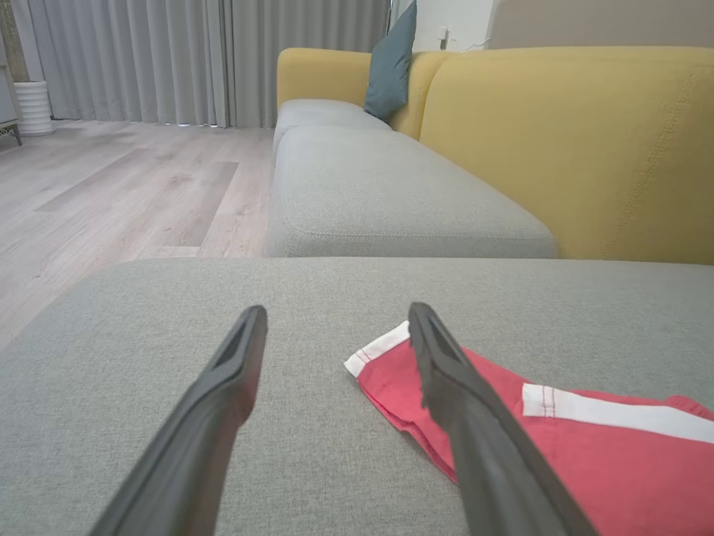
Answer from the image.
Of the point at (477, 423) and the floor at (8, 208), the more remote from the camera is the floor at (8, 208).
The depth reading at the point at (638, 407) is 8 inches.
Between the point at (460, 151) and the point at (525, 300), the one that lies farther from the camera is the point at (460, 151).
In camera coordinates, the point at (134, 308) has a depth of 14 inches.
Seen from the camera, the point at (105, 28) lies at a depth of 118 inches.
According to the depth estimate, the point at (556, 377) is 12 inches from the camera.
